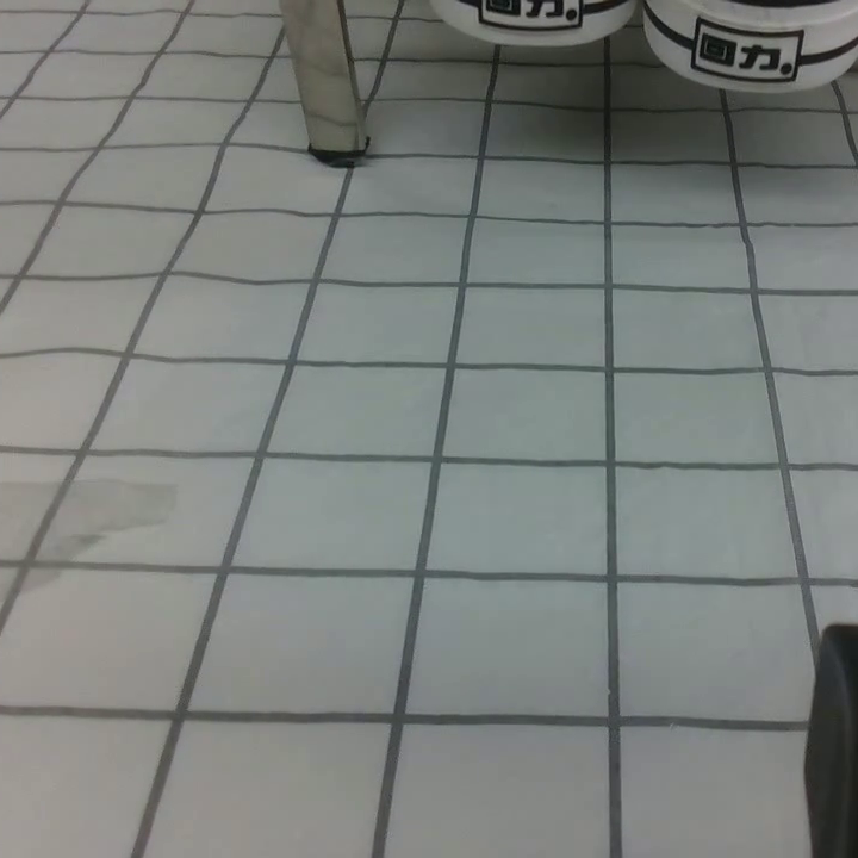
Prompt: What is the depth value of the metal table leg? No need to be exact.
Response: 370 millimetres

